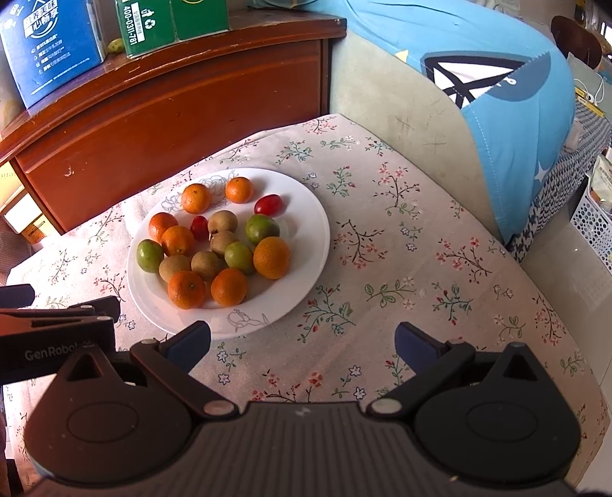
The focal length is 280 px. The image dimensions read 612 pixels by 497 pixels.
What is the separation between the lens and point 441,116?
247mm

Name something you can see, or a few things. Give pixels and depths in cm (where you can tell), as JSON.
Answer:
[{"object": "blue cover", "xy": [478, 95], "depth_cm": 19.4}, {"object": "dark wooden cabinet", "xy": [153, 107], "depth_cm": 26.8}, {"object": "white plate", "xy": [306, 229], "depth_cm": 26.7}, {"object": "white perforated basket", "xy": [597, 221]}]

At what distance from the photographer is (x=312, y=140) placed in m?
0.36

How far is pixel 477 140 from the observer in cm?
21.8

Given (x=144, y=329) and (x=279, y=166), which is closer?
(x=144, y=329)

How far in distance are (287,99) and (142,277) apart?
0.988ft

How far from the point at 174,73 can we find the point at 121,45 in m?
0.17

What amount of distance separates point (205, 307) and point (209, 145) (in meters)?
0.23

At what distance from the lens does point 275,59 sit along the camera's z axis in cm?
30.0

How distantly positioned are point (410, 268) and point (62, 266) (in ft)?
1.31

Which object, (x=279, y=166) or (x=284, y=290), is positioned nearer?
(x=284, y=290)

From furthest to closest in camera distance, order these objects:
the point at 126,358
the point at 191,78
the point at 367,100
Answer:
the point at 367,100 > the point at 191,78 > the point at 126,358

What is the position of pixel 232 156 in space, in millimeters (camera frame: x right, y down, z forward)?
(-92, -133, 352)

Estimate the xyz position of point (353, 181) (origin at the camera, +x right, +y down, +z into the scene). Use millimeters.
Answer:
(58, -85, 310)

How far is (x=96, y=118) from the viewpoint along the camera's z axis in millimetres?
233

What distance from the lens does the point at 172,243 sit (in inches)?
9.42

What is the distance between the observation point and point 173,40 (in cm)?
20.7

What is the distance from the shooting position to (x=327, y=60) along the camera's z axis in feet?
1.11
